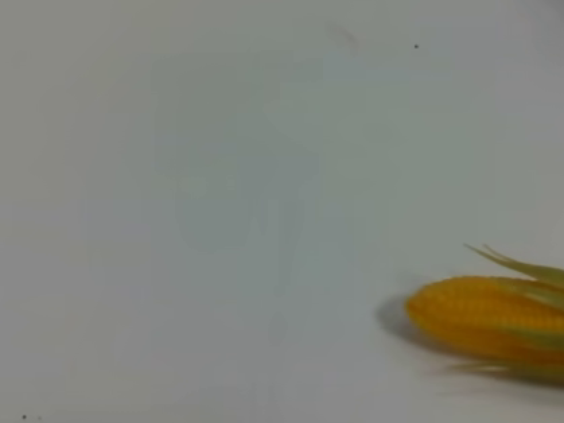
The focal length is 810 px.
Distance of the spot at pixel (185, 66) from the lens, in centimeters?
about 55.8cm

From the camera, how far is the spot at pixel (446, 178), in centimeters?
about 49.2cm

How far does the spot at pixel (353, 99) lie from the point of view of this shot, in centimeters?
about 53.6cm

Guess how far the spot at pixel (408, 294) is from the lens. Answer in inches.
about 17.4in

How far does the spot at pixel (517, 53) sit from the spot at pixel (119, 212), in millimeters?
about 291mm

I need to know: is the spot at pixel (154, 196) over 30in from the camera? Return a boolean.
false

